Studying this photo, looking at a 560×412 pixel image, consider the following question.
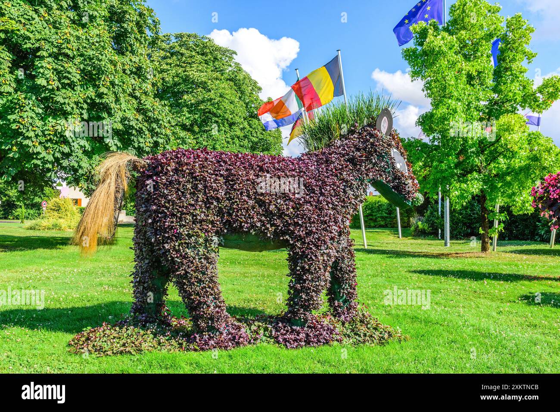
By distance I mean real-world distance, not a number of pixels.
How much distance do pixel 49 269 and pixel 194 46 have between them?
20.4m

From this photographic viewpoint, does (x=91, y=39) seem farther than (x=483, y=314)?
Yes

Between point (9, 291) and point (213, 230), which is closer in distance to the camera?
point (213, 230)

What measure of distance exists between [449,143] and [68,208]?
29559 mm

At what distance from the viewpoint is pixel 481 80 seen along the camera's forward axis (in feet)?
54.6

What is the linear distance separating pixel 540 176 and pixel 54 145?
18.2 meters

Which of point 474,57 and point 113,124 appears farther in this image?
point 474,57

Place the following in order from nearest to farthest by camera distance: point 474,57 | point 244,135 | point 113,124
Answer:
point 113,124 → point 474,57 → point 244,135

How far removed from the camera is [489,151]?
53.9 feet

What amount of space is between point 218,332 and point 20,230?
3144cm

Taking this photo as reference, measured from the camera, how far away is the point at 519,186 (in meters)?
15.4

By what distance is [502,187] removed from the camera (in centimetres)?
1561

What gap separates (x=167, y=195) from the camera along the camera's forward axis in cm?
526

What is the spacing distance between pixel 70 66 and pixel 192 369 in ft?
40.9

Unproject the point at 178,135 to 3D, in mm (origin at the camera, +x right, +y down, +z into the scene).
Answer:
(-4952, -3444, 18359)

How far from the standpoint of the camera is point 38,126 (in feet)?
41.1

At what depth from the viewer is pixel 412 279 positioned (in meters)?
11.7

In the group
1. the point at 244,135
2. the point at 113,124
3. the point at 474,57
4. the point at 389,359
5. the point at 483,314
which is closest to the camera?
the point at 389,359

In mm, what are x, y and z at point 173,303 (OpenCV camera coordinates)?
(-2308, 2121, 8211)

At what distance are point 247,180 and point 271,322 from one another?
2298 mm

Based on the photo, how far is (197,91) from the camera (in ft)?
70.5

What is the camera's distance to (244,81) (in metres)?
30.8

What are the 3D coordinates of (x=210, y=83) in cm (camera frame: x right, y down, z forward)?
(-407, -718, 2222)
